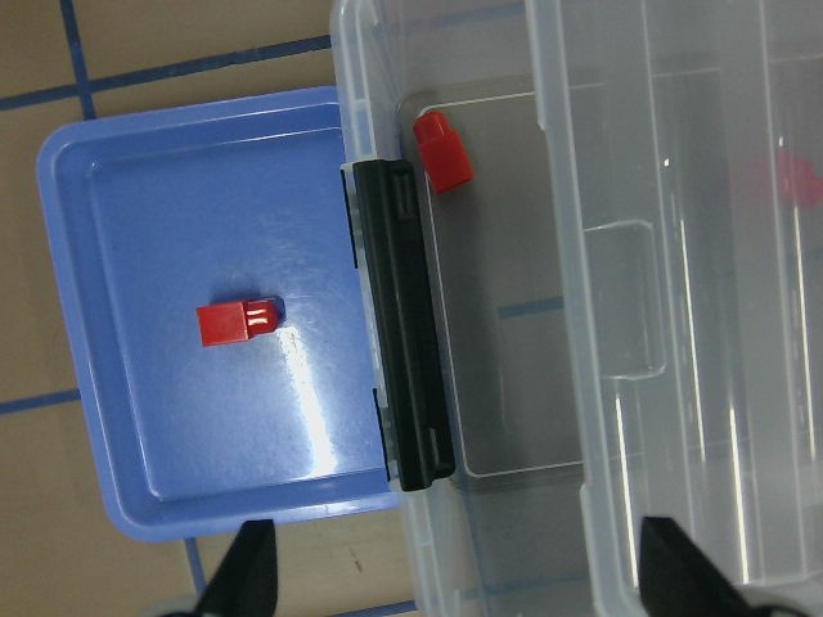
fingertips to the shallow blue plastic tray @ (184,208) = 0.400m
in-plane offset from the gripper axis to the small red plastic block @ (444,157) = Right: 0.009m and up: 0.141m
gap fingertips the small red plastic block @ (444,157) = 0.327m
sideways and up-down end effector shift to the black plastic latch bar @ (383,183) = Left: 0.029m and up: 0.108m
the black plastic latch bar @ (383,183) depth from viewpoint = 0.309m
